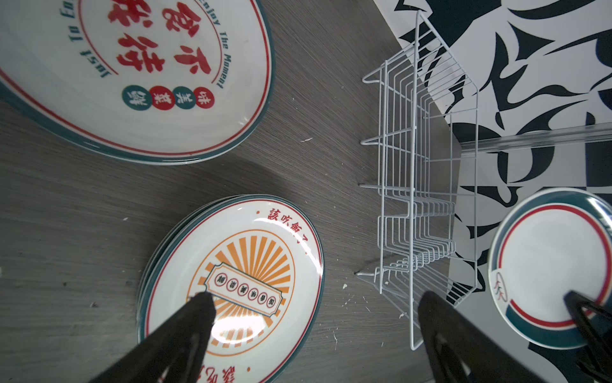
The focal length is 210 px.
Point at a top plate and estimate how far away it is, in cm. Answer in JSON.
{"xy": [551, 246], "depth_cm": 26.9}
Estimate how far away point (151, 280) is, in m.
0.155
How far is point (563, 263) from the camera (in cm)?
26.8
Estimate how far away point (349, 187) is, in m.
0.379
